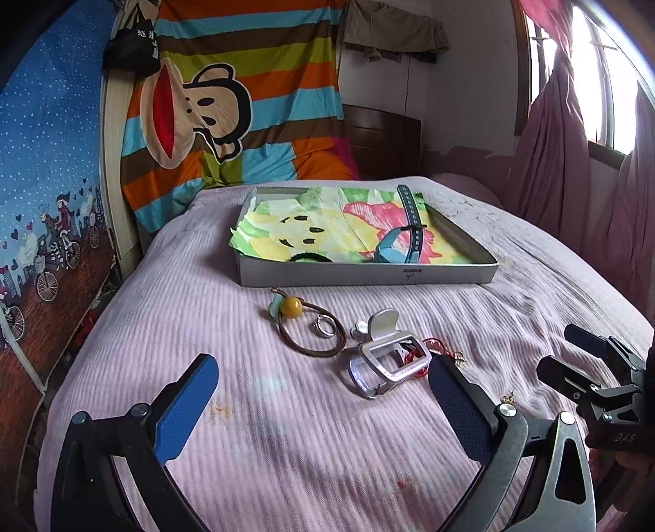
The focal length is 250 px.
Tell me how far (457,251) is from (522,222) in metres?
0.300

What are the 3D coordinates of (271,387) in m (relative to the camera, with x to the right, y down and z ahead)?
(-0.033, 0.065, 0.149)

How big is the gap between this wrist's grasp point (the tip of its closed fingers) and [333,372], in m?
0.050

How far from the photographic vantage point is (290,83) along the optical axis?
113.2cm

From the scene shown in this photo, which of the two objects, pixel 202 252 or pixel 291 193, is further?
pixel 291 193

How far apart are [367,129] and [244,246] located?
1.626 metres

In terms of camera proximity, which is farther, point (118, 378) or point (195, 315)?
point (195, 315)

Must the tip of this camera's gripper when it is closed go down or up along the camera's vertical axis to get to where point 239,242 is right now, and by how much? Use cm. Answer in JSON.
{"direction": "up", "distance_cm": 7.9}

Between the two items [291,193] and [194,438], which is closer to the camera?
[194,438]

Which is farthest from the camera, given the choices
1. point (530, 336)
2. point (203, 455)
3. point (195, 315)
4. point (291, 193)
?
point (291, 193)

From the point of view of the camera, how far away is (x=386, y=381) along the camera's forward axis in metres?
0.148

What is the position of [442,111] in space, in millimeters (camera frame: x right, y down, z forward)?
(836, -1227, 1313)

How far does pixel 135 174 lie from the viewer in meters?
0.912

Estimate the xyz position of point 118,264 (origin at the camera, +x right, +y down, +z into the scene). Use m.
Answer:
(-1.056, -0.109, 0.975)

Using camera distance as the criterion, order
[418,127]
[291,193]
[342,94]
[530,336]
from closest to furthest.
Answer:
[530,336] < [291,193] < [342,94] < [418,127]

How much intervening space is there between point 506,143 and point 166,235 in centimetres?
148.2

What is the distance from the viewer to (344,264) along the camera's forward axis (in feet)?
0.791

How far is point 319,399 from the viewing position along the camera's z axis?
0.150 metres

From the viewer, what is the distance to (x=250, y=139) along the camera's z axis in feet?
3.836

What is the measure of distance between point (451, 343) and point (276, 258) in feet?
0.684

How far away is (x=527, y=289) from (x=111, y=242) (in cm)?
145.7

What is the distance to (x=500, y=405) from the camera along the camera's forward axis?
0.062 m

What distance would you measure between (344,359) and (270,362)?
2.18 inches

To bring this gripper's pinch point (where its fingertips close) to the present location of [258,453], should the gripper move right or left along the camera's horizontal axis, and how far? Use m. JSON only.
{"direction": "left", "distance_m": 0.035}

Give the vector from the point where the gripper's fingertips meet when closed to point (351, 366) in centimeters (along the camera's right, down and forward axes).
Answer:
(2.1, 2.3, 4.4)

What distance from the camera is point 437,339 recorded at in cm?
20.5

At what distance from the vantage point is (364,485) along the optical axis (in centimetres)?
10.4
